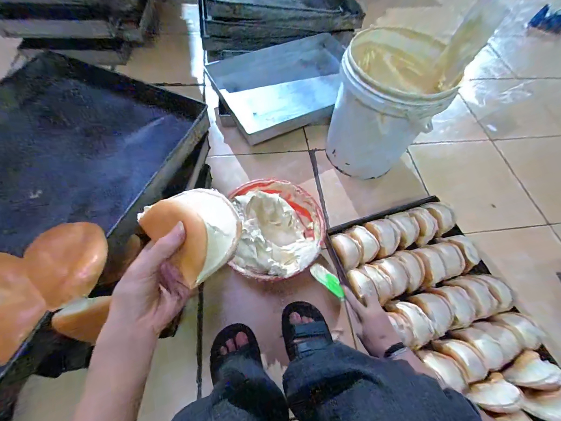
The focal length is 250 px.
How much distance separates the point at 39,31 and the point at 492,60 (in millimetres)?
2022

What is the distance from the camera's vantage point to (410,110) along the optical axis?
23.93 inches

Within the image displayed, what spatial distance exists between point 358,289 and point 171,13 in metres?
1.48

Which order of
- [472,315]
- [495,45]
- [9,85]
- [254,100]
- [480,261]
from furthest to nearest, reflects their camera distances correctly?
[495,45], [254,100], [480,261], [472,315], [9,85]

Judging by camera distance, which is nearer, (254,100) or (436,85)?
(436,85)

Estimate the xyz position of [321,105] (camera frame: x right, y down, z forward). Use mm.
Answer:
(154, -396, 931)

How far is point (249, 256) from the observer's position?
0.62 metres

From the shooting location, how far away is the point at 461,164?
128.9 centimetres

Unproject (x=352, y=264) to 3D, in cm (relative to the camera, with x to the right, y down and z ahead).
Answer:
(20.3, 15.2, 69.3)

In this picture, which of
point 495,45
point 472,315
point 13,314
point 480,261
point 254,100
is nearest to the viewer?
point 13,314

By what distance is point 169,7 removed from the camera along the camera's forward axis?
3.880 feet

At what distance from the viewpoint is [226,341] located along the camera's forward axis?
618 millimetres

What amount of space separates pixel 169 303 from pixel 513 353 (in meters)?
0.81

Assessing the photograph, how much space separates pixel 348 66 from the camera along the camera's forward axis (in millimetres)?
642

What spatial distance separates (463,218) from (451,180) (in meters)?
0.24

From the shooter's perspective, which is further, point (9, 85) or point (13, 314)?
point (9, 85)

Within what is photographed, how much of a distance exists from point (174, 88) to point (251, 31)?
43.5 centimetres

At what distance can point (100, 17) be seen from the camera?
41.16 inches

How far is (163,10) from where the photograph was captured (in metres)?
1.17

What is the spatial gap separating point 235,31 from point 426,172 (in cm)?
134.5

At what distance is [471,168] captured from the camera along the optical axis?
4.085ft

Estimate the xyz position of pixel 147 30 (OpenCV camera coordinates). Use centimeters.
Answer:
(-61.8, -83.6, 114.7)
